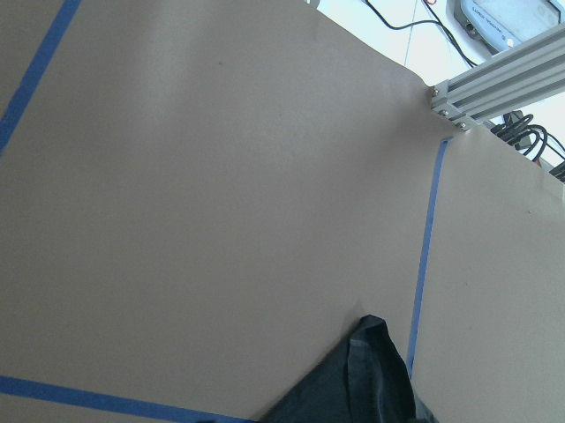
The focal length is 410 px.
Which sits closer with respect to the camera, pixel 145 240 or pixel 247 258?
pixel 145 240

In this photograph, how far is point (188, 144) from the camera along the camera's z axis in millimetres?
338

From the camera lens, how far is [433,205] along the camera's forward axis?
47.2 cm

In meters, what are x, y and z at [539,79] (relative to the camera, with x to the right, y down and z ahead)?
(0.253, -0.132, 0.402)

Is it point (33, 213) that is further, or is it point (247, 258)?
point (247, 258)

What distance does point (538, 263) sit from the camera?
558 mm

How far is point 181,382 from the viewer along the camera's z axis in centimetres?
30.6

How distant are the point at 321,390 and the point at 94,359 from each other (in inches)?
7.32

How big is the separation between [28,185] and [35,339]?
0.10 meters

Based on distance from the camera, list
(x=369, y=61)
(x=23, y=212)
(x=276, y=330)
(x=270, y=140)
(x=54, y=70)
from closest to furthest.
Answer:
(x=23, y=212)
(x=54, y=70)
(x=276, y=330)
(x=270, y=140)
(x=369, y=61)

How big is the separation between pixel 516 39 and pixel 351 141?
55.7 centimetres

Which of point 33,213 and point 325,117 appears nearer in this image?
point 33,213

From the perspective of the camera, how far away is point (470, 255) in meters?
0.49

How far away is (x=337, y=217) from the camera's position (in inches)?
15.85

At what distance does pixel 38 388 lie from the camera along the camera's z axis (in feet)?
0.86

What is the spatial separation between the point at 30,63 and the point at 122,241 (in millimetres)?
141

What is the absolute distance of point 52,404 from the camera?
0.869ft

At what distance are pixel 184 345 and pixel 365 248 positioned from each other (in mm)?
198

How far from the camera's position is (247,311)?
0.34 metres

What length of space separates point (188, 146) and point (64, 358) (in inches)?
7.02

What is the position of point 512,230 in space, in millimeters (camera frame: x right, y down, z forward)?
(302, 22, 539)

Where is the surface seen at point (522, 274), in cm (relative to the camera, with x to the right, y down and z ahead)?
(31.3, 7.9, 53.6)

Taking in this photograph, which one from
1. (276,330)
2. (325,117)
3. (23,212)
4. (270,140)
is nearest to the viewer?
(23,212)
